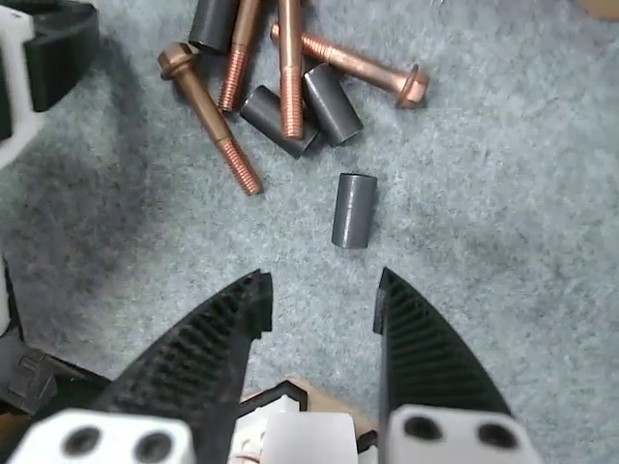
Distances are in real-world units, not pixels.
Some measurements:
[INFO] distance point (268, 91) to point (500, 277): 14 cm
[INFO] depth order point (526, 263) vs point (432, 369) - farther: Point (526, 263)
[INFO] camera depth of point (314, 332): 23 cm
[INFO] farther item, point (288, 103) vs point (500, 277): Point (500, 277)
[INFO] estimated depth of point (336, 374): 23 cm
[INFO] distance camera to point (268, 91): 20 cm
